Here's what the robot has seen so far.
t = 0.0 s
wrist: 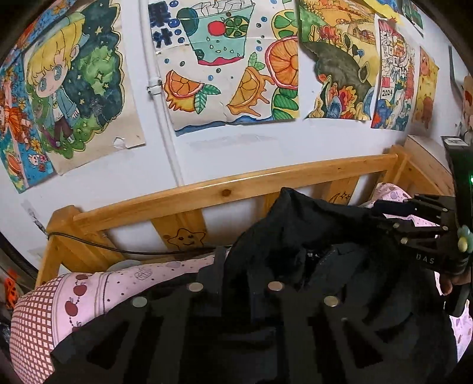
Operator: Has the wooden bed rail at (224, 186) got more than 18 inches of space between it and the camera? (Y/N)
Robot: N
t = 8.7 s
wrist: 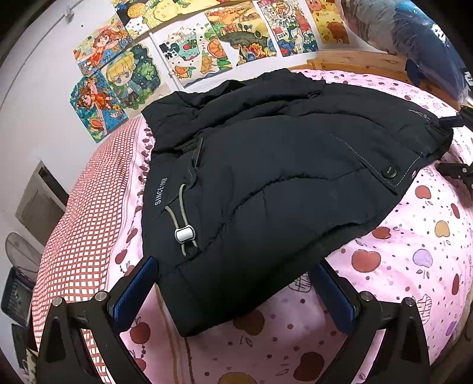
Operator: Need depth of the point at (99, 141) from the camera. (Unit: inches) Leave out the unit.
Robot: 29
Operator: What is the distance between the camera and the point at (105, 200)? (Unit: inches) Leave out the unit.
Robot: 8
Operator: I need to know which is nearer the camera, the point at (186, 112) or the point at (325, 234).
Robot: point at (325, 234)
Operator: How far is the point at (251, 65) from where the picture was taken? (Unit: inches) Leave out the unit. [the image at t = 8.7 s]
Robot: 28
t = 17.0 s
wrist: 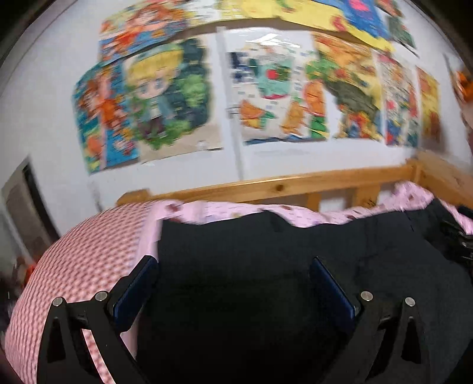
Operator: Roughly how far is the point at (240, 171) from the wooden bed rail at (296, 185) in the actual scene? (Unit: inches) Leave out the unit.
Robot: 7
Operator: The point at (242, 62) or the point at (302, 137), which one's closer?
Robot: point at (242, 62)
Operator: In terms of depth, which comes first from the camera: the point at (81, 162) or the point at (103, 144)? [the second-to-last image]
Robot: point at (103, 144)
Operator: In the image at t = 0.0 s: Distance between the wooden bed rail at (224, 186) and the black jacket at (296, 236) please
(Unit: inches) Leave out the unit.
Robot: 9
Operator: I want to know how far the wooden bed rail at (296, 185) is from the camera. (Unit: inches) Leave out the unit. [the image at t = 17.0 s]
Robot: 19
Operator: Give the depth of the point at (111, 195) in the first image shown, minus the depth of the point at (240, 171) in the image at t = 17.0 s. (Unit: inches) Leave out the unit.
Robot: -7
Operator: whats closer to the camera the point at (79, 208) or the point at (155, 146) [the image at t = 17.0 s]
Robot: point at (155, 146)
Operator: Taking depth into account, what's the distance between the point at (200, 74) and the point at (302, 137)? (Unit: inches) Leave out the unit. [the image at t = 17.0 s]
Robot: 14
